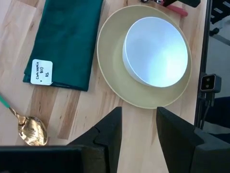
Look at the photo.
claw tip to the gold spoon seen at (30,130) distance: 10 inches.
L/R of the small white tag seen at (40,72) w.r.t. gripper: Left.
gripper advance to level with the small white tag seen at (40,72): 8 inches.
